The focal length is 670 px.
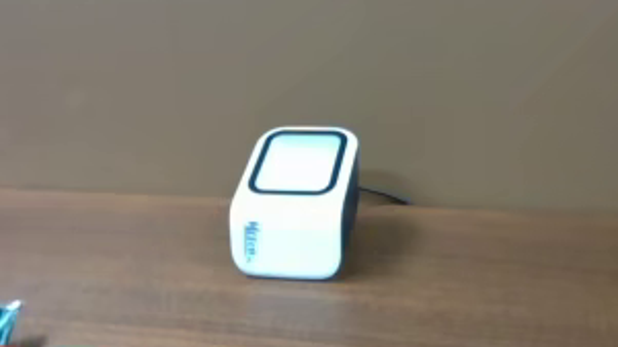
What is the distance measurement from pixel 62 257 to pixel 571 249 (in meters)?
0.432

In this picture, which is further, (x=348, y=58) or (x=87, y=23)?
(x=87, y=23)

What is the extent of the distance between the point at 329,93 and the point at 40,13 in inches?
11.53

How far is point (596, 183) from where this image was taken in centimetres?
57.8

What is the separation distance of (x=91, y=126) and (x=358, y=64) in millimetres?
289

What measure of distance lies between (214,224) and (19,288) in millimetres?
171

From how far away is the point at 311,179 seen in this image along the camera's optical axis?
530mm

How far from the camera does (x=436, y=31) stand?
22.50 inches

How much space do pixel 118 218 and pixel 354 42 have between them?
11.19 inches

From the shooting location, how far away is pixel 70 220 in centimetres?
66.9

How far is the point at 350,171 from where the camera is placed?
53.5cm

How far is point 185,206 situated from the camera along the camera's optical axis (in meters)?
0.678

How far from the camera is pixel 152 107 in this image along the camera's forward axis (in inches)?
26.71

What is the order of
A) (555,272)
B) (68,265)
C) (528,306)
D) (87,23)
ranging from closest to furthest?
(528,306) → (555,272) → (68,265) → (87,23)

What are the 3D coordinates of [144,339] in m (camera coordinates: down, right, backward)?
(0.115, -0.112, -0.464)

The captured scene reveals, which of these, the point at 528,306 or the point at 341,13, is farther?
the point at 341,13

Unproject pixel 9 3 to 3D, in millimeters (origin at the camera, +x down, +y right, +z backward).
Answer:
(-163, -286, -681)

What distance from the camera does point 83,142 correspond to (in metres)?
0.717

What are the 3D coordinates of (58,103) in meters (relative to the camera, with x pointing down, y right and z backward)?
(-0.069, -0.252, -0.708)

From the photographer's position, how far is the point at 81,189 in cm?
74.1

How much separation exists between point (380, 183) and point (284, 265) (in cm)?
16.2

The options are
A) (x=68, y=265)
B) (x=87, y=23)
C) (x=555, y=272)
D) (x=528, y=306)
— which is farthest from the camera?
(x=87, y=23)

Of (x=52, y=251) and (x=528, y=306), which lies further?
(x=52, y=251)
